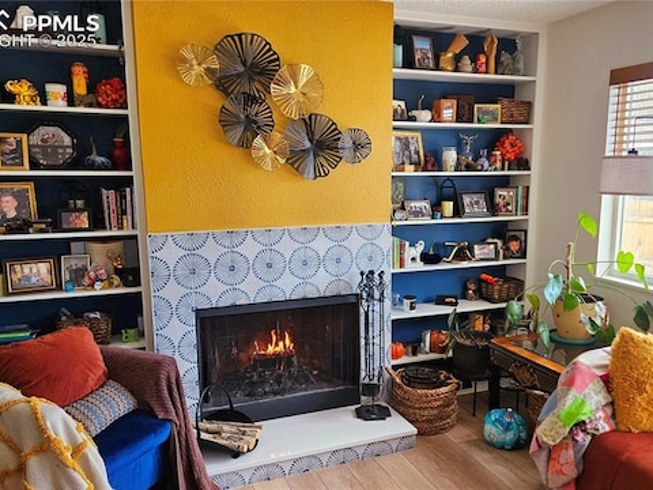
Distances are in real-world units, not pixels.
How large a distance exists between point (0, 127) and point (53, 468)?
6.04 ft

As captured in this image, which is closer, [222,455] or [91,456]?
[91,456]

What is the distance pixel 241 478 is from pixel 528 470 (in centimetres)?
149

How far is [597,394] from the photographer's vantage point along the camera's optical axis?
224 cm

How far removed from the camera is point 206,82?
283cm

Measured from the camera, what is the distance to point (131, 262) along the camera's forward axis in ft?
10.1

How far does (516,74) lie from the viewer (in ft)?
12.0

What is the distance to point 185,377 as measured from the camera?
9.92 ft

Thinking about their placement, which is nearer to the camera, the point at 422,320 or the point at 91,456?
the point at 91,456

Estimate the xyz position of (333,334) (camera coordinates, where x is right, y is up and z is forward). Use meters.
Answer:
(0.05, -0.55, 3.35)

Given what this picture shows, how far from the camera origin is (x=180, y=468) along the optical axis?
2409 mm

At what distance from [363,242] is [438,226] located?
840 mm

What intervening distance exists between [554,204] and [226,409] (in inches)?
98.8

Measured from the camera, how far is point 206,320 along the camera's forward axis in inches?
120

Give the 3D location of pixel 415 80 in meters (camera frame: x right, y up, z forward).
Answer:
(0.61, 1.12, 3.67)

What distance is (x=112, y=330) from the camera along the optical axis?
3.15m

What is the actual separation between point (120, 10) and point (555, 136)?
2.75 metres

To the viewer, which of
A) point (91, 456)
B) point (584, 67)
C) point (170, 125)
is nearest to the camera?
point (91, 456)

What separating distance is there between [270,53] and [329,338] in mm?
1682

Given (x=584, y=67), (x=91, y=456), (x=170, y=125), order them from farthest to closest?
(x=584, y=67), (x=170, y=125), (x=91, y=456)

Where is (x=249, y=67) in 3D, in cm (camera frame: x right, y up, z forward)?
(-40, 93, 288)

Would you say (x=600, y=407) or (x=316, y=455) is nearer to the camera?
(x=600, y=407)

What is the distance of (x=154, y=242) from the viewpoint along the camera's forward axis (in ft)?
9.37
